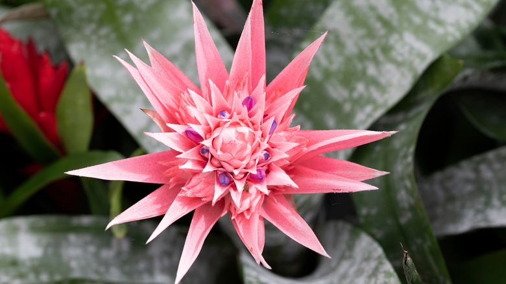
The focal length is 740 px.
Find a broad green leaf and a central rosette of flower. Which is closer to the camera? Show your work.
Broad green leaf: pixel (75, 112), depth ≈ 53.6 cm
Central rosette of flower: pixel (235, 148), depth ≈ 35.9 cm
Compare the depths: 35.9 < 53.6
Closer to the camera: central rosette of flower
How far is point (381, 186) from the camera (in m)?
0.509
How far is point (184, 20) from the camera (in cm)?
55.7
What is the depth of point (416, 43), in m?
0.504
